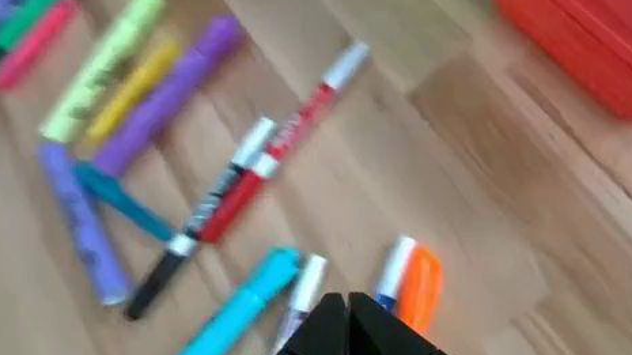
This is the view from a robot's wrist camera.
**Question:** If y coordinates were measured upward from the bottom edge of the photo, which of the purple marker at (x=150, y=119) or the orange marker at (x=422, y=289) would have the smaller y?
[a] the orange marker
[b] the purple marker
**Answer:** a

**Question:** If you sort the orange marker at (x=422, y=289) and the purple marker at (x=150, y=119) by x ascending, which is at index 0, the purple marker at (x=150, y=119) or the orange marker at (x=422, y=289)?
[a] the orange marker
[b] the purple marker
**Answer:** b

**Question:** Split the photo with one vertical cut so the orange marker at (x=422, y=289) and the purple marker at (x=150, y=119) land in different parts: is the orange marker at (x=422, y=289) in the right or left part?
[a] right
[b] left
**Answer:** a

